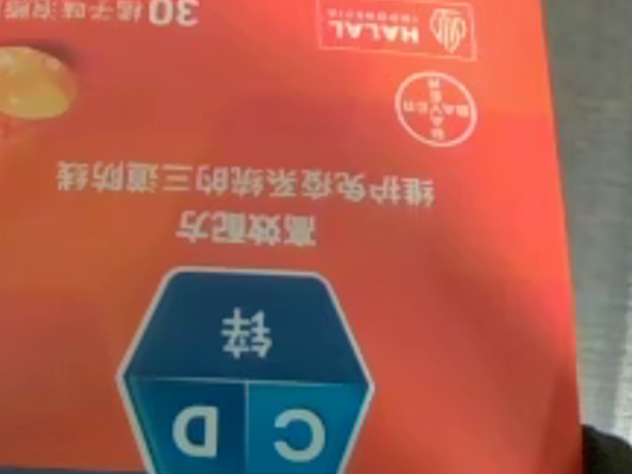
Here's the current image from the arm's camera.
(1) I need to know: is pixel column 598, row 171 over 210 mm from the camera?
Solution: No.
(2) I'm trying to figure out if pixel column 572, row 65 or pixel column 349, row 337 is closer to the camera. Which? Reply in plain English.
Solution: Pixel column 349, row 337 is closest.
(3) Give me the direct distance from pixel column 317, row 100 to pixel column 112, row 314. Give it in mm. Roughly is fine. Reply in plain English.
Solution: My estimate is 30 mm.
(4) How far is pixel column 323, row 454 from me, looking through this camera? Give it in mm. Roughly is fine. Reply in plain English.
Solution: 86 mm.
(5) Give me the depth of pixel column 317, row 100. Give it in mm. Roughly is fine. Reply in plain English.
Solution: Estimated at 96 mm.
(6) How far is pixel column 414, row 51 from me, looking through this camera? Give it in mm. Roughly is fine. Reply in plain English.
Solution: It's about 99 mm away.
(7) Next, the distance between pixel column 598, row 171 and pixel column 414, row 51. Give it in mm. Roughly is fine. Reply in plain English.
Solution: They're about 71 mm apart.
